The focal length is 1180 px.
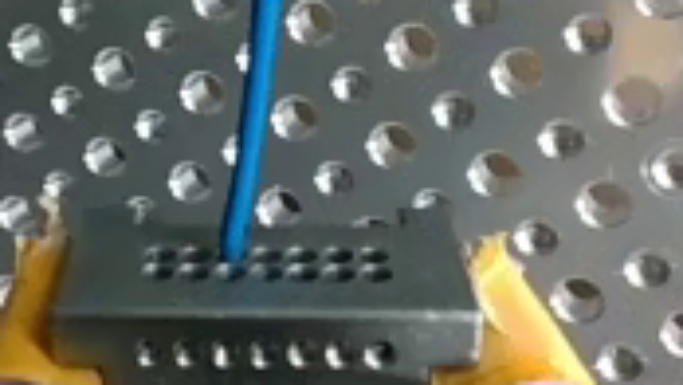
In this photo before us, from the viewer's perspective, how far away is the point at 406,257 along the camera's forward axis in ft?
0.435

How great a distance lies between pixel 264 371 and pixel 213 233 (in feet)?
0.064

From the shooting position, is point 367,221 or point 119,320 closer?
point 119,320

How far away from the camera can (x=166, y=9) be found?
9.14 inches

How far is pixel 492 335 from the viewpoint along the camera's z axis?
13.0 cm

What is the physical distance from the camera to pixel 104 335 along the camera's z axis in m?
0.122

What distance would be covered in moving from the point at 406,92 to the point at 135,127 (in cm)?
5.9

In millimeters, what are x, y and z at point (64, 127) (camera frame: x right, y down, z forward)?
(-59, -14, 248)

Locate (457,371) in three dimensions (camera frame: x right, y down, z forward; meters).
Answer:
(0.012, 0.019, 0.126)

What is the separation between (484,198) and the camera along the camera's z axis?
8.95 inches

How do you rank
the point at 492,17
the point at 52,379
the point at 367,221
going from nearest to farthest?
1. the point at 52,379
2. the point at 492,17
3. the point at 367,221

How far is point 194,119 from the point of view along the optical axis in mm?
239

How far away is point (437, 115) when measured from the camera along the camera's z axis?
0.739ft

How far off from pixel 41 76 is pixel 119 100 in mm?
19

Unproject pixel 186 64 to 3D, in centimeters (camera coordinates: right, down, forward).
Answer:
(-3.1, -2.6, 23.5)

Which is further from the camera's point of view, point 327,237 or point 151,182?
point 151,182

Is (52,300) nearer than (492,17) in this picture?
Yes

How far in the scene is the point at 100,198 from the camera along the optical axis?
25.2 cm

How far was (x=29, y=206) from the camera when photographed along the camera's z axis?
0.258 meters

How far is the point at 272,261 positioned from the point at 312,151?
10.2 cm

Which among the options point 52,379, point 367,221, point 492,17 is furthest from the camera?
point 367,221

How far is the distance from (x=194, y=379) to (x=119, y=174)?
0.131m

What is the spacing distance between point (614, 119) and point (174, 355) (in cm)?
11.7
